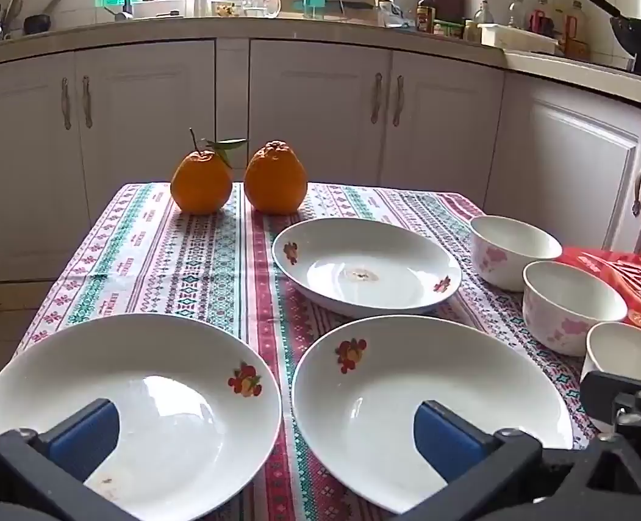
**Question:** Along the viewing direction, how far away is point 340,368? Answer in inches.
**Answer:** The depth is 11.9 inches.

**Question:** How much larger is the depth of point 4,260 than that of point 82,374? Answer in inches.
**Answer:** Estimated 34.8 inches.

**Question:** What's the camera depth reading for point 11,117? Answer in inches.
**Answer:** Estimated at 38.5 inches.

**Question:** What is the depth value of point 465,492? Answer in inches.
**Answer:** The depth is 2.8 inches.

**Question:** Tell me the distance from the camera to point 219,342. Answer in inches.
**Answer:** Roughly 11.6 inches from the viewpoint.

**Question:** Report the depth value at point 290,293. Answer in inches.
**Answer:** Point 290,293 sits about 16.4 inches away.

**Question:** Between point 290,293 and point 340,368, what's the distance? Answer in inches.
**Answer:** 5.1 inches

